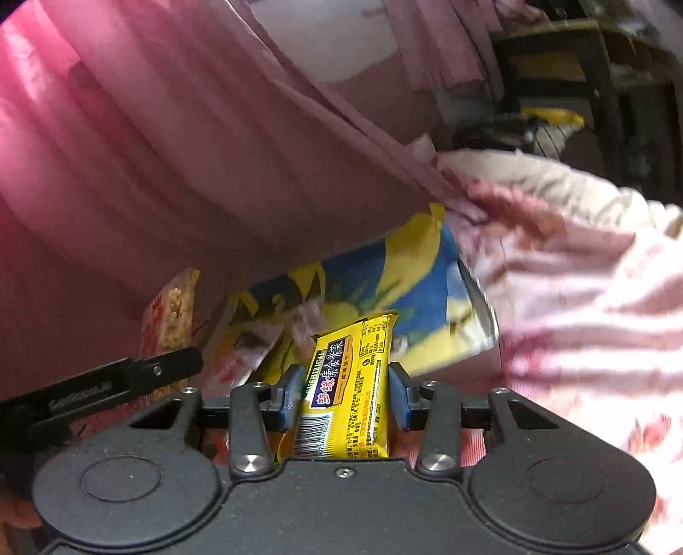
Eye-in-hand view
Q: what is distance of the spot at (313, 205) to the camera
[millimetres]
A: 550
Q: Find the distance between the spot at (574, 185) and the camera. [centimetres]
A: 30.6
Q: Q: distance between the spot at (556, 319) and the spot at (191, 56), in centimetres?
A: 62.5
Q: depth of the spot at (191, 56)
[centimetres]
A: 36.8
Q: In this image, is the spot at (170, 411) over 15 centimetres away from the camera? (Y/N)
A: N
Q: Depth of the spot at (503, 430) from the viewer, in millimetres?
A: 64
